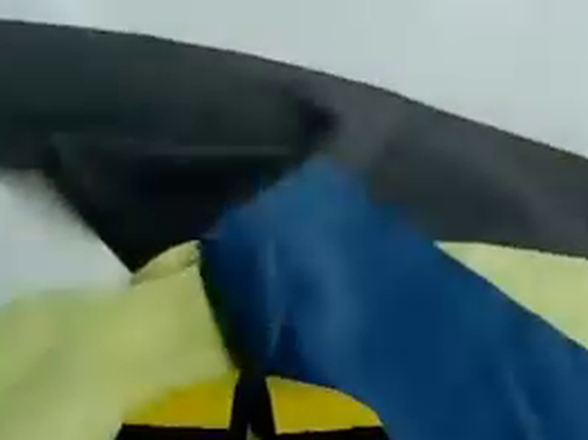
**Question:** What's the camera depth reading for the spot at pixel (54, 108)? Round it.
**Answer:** About 20 centimeters.

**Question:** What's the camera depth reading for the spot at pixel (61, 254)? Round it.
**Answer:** About 15 centimeters.

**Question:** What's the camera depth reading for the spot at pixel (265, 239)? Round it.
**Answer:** About 14 centimeters.

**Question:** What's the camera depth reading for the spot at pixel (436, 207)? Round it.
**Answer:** About 17 centimeters.

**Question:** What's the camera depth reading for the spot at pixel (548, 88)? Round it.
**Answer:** About 24 centimeters.

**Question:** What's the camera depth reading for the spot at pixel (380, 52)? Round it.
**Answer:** About 25 centimeters.

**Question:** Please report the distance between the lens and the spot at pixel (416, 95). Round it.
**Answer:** About 22 centimeters.

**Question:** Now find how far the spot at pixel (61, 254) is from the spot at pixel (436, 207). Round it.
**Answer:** About 14 centimeters.

